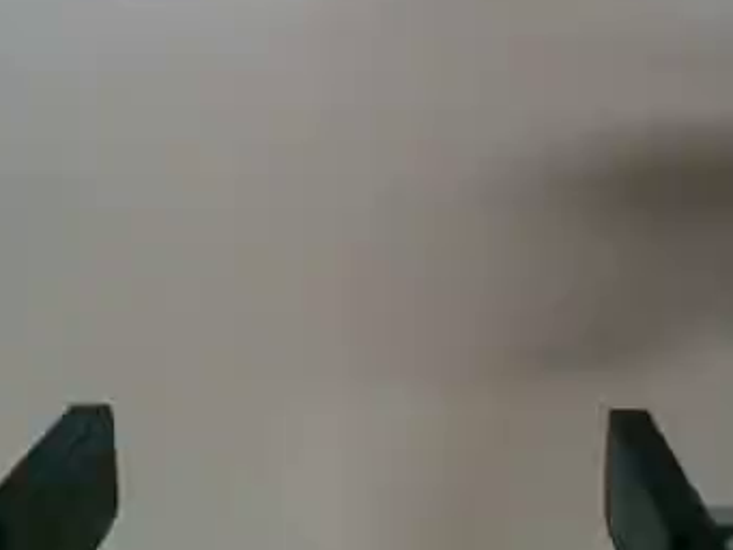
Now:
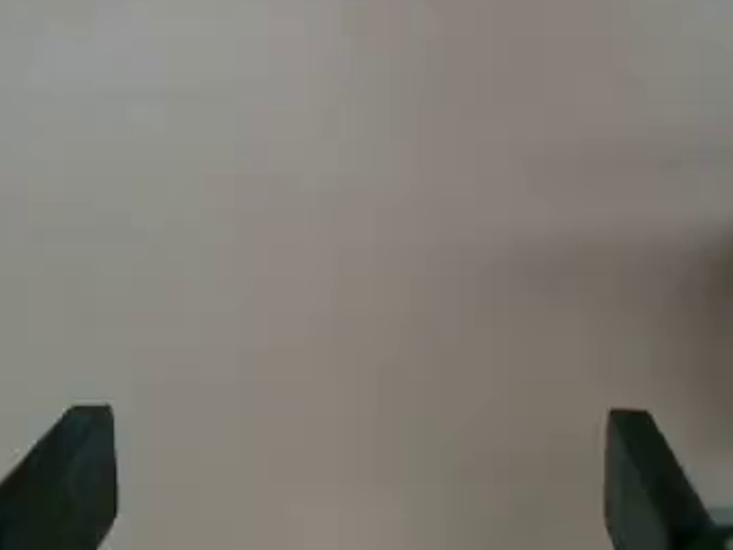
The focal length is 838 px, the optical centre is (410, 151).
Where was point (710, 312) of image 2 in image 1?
[716, 208]
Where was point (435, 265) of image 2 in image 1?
[428, 157]
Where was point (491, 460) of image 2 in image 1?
[484, 356]
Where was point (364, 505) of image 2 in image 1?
[356, 398]
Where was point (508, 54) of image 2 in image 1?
out of view
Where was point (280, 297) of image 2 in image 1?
[267, 190]
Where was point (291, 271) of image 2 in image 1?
[278, 163]
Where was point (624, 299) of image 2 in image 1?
[626, 194]
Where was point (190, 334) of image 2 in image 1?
[175, 227]
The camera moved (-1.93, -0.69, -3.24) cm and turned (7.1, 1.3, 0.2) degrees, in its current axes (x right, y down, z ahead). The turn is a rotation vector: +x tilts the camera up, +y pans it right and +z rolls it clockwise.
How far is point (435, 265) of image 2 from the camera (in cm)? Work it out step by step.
In image 1: (428, 157)
Lens distortion: small
Without the rotation = (428, 157) rotated by (-7.1, -1.3, -0.2) degrees = (409, 261)
Disparity in x = 409 − 435 = -26 px
Pixels from centre = 409 − 410 = -1 px
Depth = (focal length × move right − pixels from centre × move ahead) ÷ disparity = (838 × (-1.93) − (-1) × (-3.24)) ÷ (-26) = (-1617.34 − 3.24) ÷ (-26) = -1620.58 ÷ (-26) = 62.3 cm
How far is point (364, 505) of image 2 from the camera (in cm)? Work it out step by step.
In image 1: (356, 398)
Lens distortion: small
Without the rotation = (356, 398) rotated by (-7.1, -1.3, -0.2) degrees = (335, 517)
Disparity in x = 335 − 364 = -29 px
Pixels from centre = 335 − 410 = -75 px
Depth = (focal length × move right − pixels from centre × move ahead) ÷ disparity = (838 × (-1.93) − (-75) × (-3.24)) ÷ (-29) = (-1617.34 − 243) ÷ (-29) = -1860.34 ÷ (-29) = 64.1 cm
